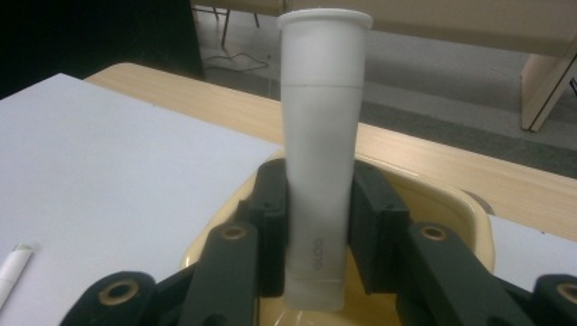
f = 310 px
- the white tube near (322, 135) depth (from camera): 0.082 m
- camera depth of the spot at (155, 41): 1.128 m
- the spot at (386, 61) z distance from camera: 1.916 m
